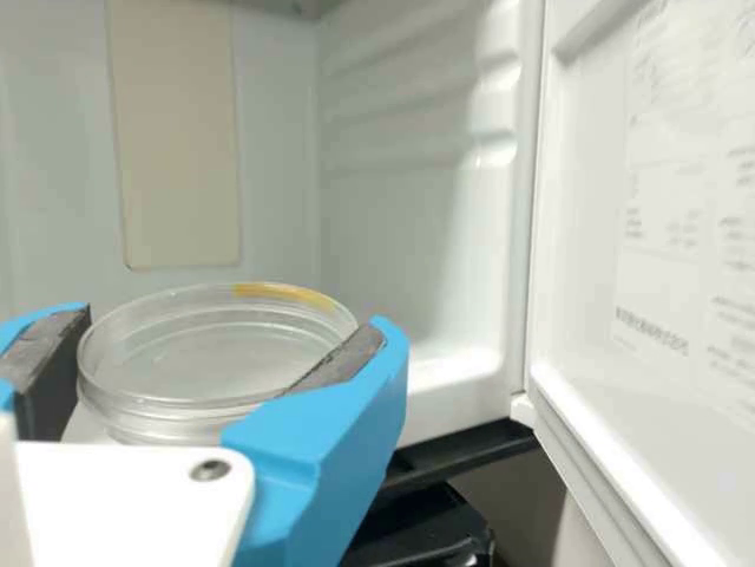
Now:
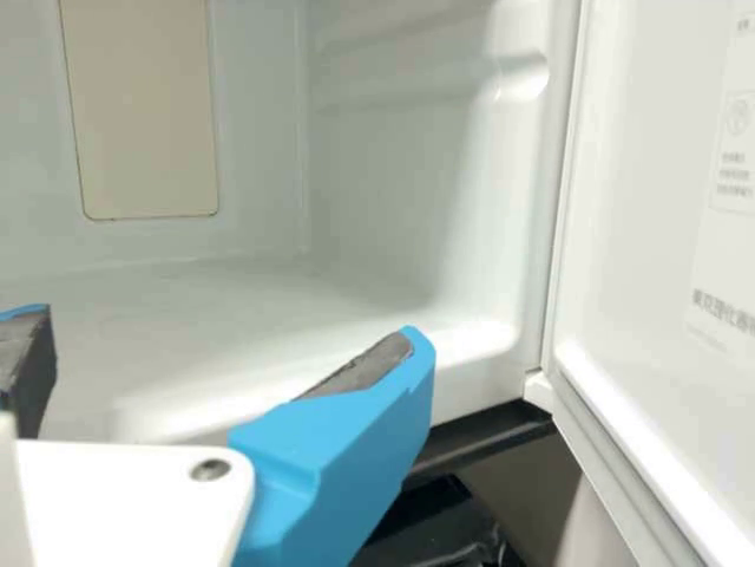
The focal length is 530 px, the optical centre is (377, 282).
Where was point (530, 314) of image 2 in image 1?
[511, 343]
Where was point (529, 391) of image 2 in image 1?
[514, 410]
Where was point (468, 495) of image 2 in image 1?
[464, 502]
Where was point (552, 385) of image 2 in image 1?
[533, 403]
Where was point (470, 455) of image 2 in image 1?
[463, 465]
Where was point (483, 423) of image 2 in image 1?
[474, 438]
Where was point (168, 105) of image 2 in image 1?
[202, 173]
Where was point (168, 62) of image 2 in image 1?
[203, 137]
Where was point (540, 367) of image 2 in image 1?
[524, 390]
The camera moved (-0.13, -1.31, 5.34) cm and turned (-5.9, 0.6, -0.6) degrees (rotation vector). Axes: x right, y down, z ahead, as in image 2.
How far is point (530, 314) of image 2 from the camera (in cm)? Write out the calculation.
In image 1: (511, 343)
Lens distortion: small
Without the rotation = (511, 343) rotated by (5.9, -0.6, 0.6) degrees = (504, 289)
Parallax in x = 504 - 530 = -26 px
Pixels from centre = 504 - 377 = 127 px
Depth = (focal length * move right - pixels from centre * move ahead) / parallax = (530 * (-0.13) - 127 * 5.34) / (-26) = (-68.9 - 678.18) / (-26) = -747.08 / (-26) = 28.7 cm
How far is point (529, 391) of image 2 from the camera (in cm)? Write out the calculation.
In image 1: (514, 410)
Lens distortion: small
Without the rotation = (514, 410) rotated by (5.9, -0.6, 0.6) degrees = (504, 355)
Parallax in y = 355 - 391 = -36 px
Pixels from centre = 355 - 282 = 73 px
Depth = (focal length * move down - pixels from centre * move ahead) / parallax = (530 * (-1.31) - 73 * 5.34) / (-36) = (-694.3 - 389.82) / (-36) = -1084.12 / (-36) = 30.1 cm
